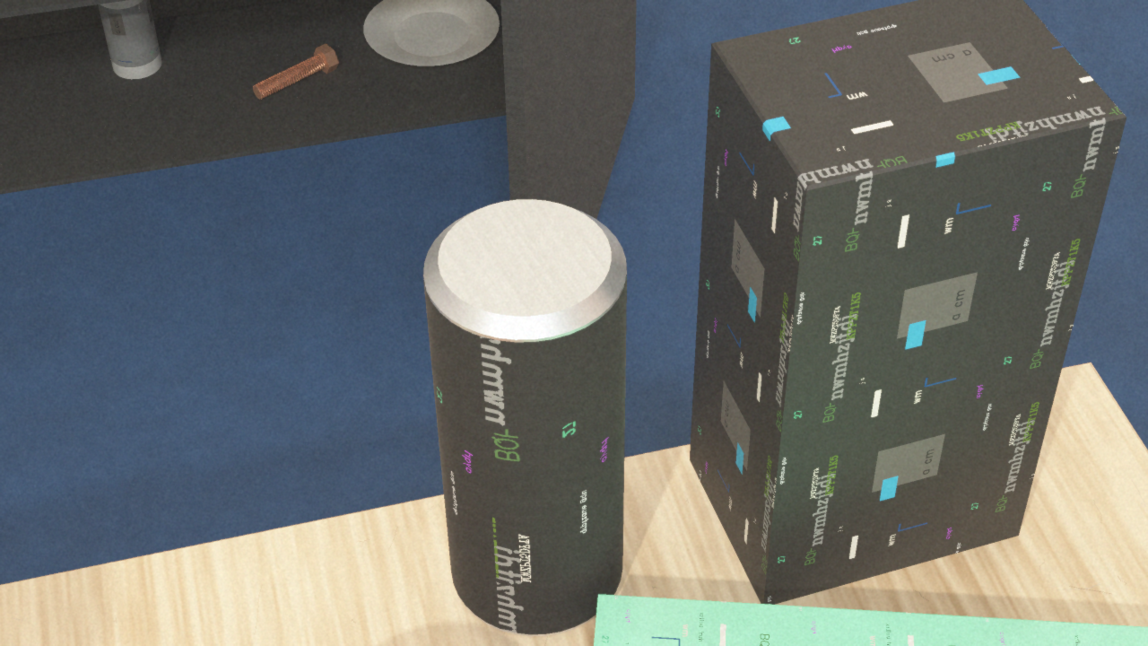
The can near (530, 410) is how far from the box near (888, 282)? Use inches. 3.9 in
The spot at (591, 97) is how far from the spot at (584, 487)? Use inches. 43.6 in
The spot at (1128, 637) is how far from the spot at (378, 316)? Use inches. 45.7 in
